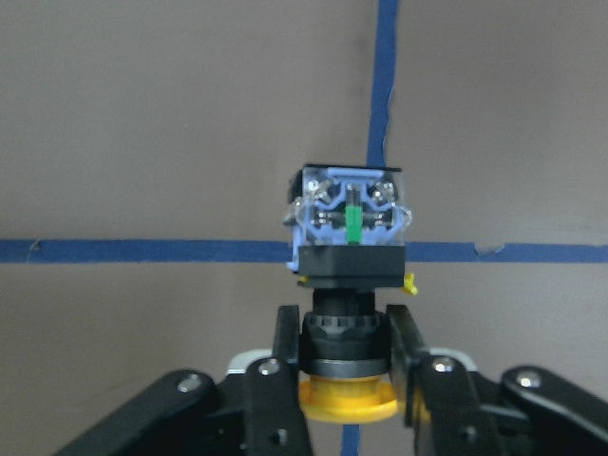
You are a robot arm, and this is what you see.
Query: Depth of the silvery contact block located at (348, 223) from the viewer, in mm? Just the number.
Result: 133
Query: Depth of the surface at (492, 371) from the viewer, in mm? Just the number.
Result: 220
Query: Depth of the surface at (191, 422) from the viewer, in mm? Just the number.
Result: 99
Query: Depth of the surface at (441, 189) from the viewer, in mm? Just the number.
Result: 199
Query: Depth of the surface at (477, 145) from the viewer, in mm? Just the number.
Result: 200
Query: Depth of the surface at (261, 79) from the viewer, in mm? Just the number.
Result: 176
